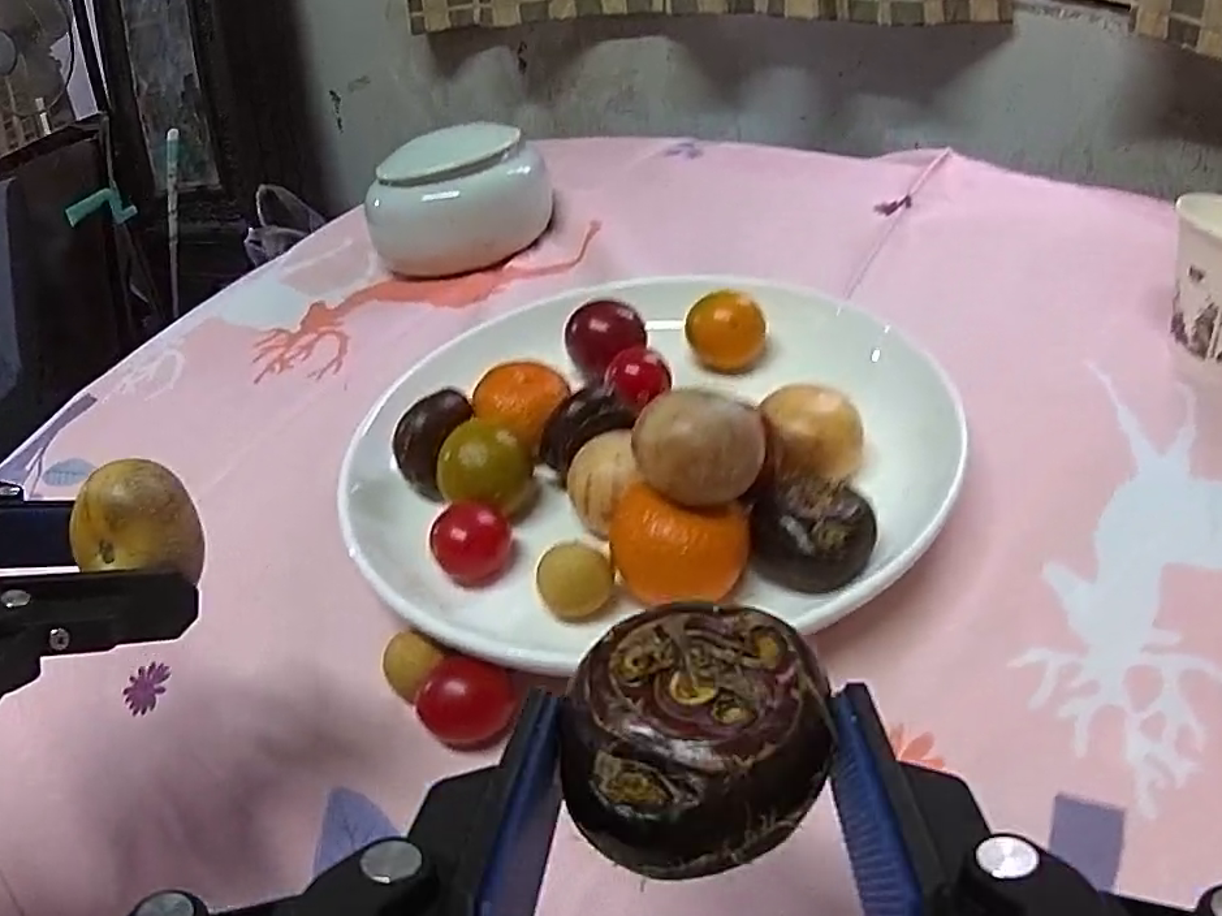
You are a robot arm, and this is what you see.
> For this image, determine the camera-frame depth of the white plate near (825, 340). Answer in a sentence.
The depth of the white plate near (825, 340) is 38.0 cm.
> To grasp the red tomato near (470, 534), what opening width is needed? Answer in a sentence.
In reality, the red tomato near (470, 534) is 3.2 cm wide.
